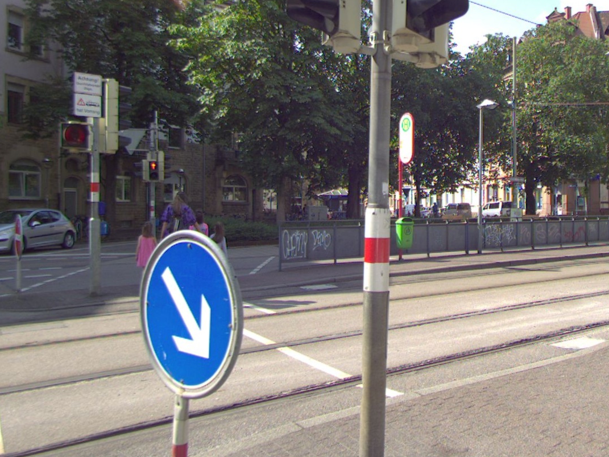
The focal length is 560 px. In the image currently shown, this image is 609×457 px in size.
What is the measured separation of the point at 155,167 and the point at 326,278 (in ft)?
28.3

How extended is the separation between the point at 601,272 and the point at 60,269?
11483 millimetres

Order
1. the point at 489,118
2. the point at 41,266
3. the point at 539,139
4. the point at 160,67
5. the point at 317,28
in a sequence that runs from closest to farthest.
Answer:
the point at 317,28 < the point at 41,266 < the point at 489,118 < the point at 539,139 < the point at 160,67

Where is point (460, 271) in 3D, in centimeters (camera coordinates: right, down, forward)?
(326, 87, 1137)

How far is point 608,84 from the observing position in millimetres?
32856

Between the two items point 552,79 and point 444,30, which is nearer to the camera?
point 444,30

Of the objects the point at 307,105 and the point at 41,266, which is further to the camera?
the point at 307,105

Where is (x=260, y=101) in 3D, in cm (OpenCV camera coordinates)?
(-160, -464, 2131)

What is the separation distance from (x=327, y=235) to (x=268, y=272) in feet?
7.18

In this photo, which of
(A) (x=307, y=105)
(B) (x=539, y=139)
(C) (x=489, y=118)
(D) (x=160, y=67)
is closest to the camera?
(A) (x=307, y=105)

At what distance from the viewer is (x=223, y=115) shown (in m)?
24.0

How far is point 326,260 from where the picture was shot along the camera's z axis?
503 inches

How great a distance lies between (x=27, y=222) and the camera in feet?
65.5

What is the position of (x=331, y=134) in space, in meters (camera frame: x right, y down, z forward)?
(1.12, -3.70, 22.68)

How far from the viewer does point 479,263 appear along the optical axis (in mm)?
12589

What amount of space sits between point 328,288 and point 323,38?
6.75m

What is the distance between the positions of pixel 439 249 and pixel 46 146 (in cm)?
2429

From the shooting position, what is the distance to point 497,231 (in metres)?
15.7

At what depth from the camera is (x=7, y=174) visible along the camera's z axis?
33.1m

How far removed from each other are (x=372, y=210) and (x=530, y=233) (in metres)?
15.0

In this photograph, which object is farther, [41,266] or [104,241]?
[104,241]

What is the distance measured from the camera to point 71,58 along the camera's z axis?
32.6 meters

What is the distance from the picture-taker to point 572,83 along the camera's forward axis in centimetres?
3132
